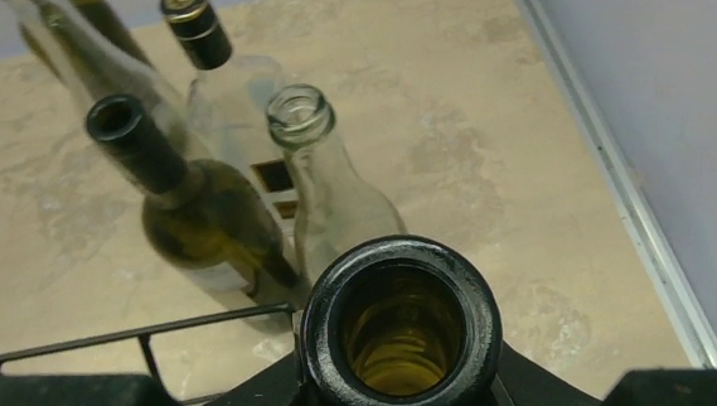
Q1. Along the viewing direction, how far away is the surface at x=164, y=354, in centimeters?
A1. The surface at x=164, y=354 sits 52.4cm from the camera.

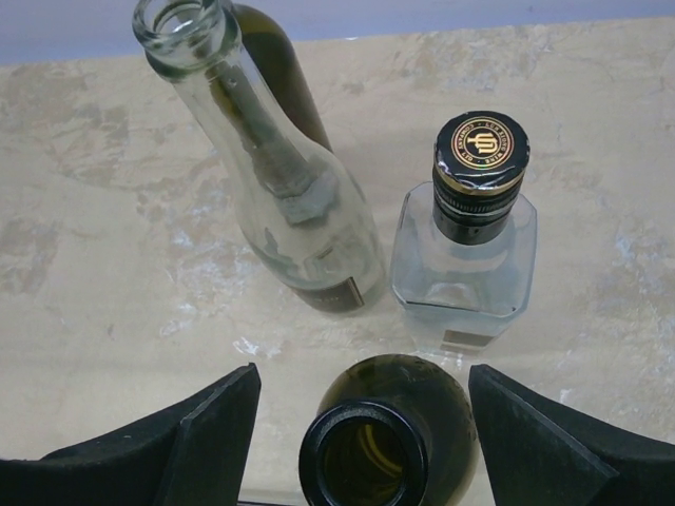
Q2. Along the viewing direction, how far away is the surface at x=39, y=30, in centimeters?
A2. The surface at x=39, y=30 sits 55.9cm from the camera.

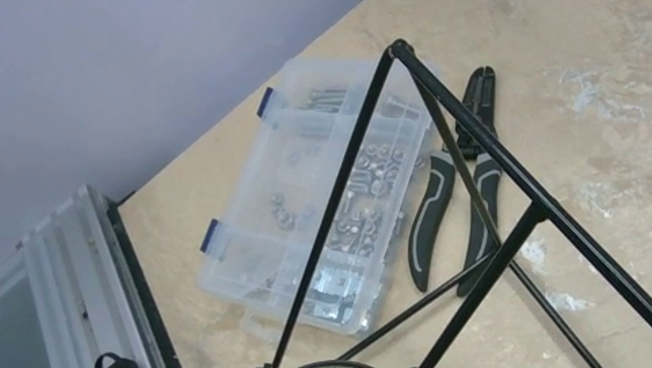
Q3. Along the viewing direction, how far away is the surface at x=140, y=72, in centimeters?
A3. The surface at x=140, y=72 sits 54.0cm from the camera.

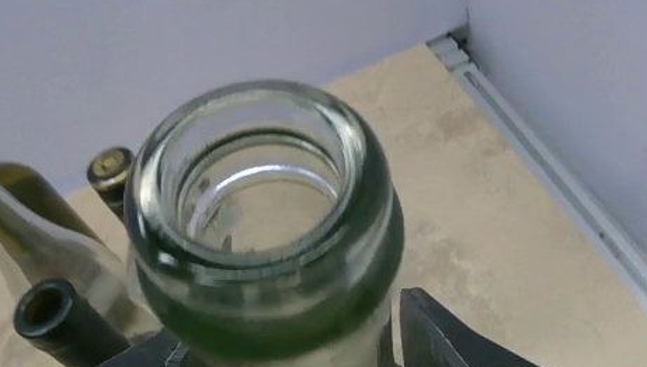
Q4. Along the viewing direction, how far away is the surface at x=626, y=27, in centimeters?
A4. The surface at x=626, y=27 sits 45.5cm from the camera.

